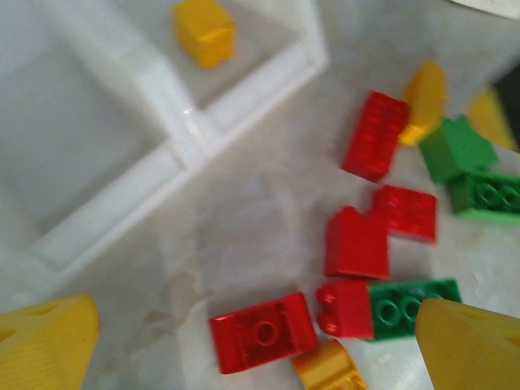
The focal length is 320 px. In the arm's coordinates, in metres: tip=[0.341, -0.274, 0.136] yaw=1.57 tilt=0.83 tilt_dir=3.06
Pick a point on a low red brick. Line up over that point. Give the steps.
Low red brick: at (264, 331)
Where the gripper would land: (241, 317)
Error right in the image ≈ 0.013 m
Error up in the image ≈ -0.008 m
Image right, in the arm's axes = (cos(yaw), sin(yaw)) = (cos(1.57), sin(1.57)) = (0.001, 1.000)
Image up, in the arm's axes = (-sin(yaw), cos(yaw)) = (-1.000, 0.001)
Move = error right * image right + error up * image up = 0.013 * (0.001, 1.000) + (-0.008) * (-1.000, 0.001) = (0.008, 0.013) m
Target = tip + move = (0.341, -0.274) + (0.008, 0.013) = (0.349, -0.261) m
Length of the move = sqrt(0.008^2 + 0.013^2) = 0.015 m
Lined up before the move (within 0.02 m)? 0.015 < 0.02, so yes
